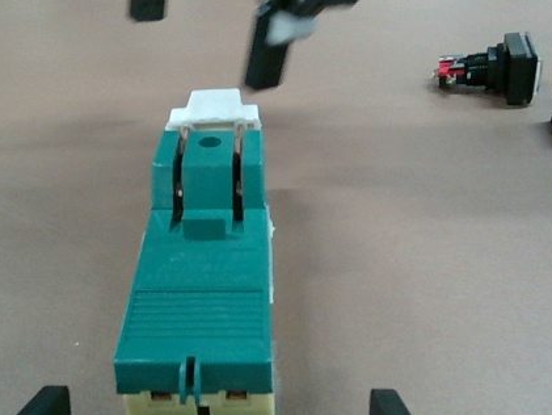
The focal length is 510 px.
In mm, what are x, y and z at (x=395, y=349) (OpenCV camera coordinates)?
(40, 48, 173)

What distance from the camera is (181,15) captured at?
516 mm

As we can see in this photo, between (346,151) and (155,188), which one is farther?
(346,151)

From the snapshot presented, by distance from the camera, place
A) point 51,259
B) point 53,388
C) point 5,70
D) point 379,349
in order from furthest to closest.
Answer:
point 5,70
point 51,259
point 379,349
point 53,388

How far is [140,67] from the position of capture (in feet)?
1.302

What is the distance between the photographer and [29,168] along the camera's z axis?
10.61 inches

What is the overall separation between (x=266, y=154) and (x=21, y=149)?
14.2 cm

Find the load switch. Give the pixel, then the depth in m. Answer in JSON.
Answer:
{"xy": [199, 286], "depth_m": 0.154}

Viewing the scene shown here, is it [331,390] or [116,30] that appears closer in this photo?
[331,390]

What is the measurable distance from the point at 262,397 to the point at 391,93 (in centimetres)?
26.4

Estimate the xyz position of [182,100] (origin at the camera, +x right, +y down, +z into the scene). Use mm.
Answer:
(-63, -72, 345)

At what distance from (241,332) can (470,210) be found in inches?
5.77

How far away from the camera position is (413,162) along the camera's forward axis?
0.917 ft

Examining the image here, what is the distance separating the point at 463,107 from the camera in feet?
1.109

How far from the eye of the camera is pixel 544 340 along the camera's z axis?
178 mm

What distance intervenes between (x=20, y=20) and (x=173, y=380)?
49.6cm

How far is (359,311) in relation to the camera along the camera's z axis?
0.187 metres

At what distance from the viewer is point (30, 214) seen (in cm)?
23.5
